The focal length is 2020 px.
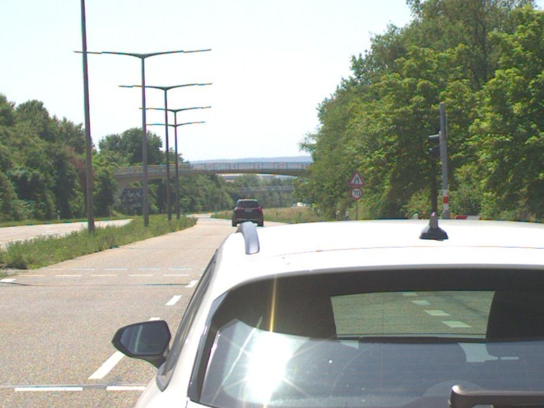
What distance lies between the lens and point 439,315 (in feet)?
15.5

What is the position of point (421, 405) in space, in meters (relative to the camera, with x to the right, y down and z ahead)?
(0.32, 0.43, 4.29)

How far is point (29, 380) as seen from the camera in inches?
663

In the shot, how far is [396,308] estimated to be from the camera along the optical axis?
4.71m

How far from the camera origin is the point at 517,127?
63648mm

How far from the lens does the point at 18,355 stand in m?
19.5

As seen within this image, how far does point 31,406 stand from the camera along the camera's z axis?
581 inches

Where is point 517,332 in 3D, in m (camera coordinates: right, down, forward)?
(0.58, 0.30, 4.71)

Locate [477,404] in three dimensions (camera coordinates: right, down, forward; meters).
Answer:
(0.45, 0.44, 4.41)

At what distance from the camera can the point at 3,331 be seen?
902 inches

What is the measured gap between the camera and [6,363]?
18.7m

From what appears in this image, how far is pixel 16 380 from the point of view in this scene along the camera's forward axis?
16.9 meters
